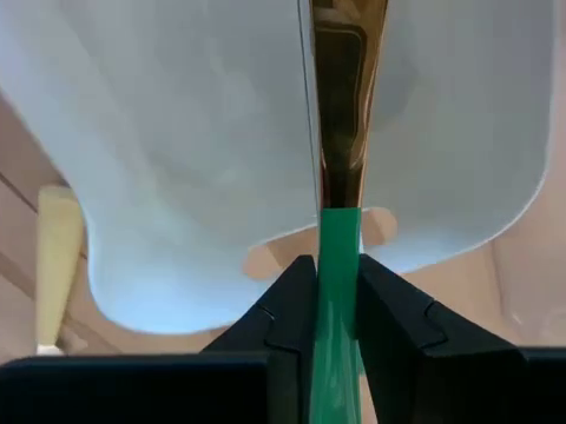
depth of the green-handled utensil at (337, 265)
9 centimeters
What is the depth value of pixel (206, 152)?
18 centimeters
quick q: pixel (372, 173) under 30 centimeters from the cam? Answer yes or no.
yes
